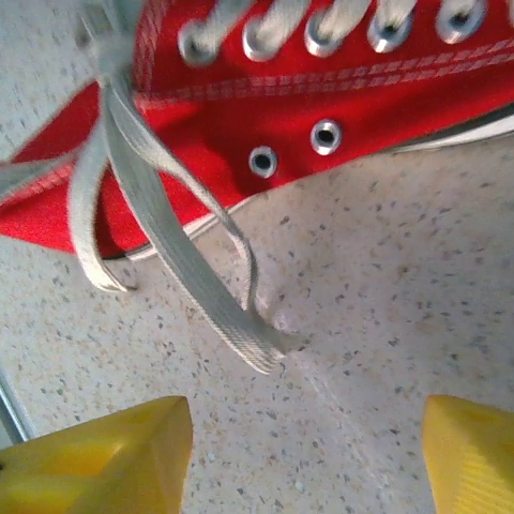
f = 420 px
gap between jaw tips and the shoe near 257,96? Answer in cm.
7.8 cm.

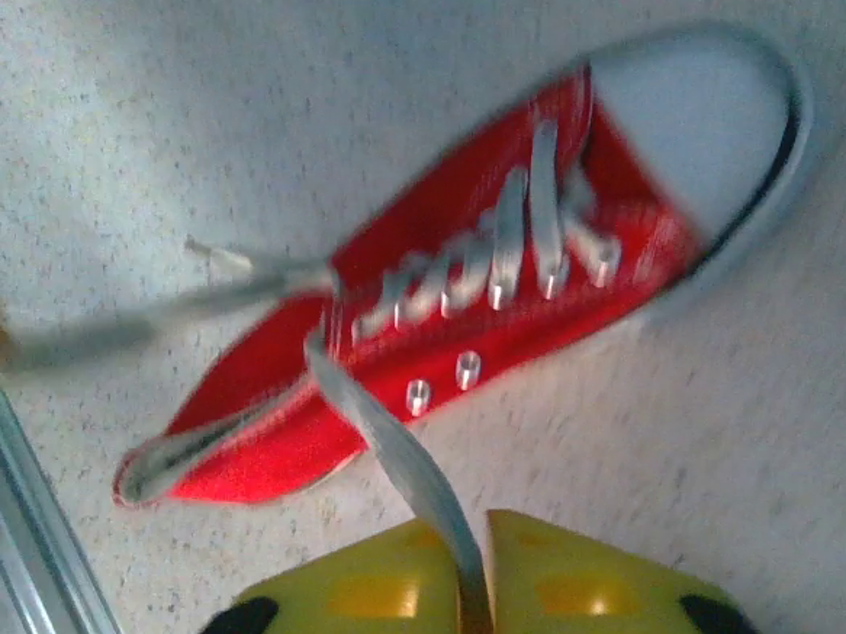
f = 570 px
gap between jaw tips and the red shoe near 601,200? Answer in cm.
11.4 cm.

